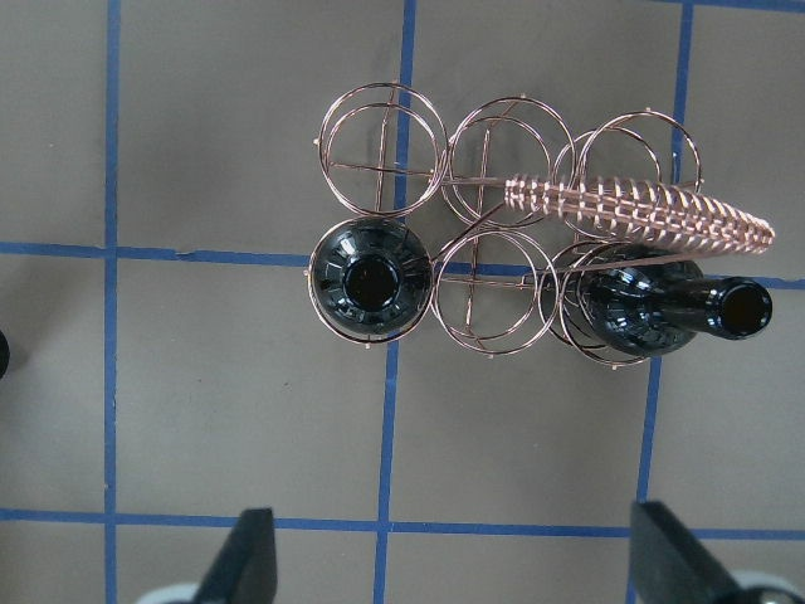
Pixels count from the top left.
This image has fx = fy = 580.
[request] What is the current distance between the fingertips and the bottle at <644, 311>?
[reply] 22.4 cm
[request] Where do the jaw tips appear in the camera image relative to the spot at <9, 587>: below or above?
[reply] above
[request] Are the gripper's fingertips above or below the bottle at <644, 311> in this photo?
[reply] below
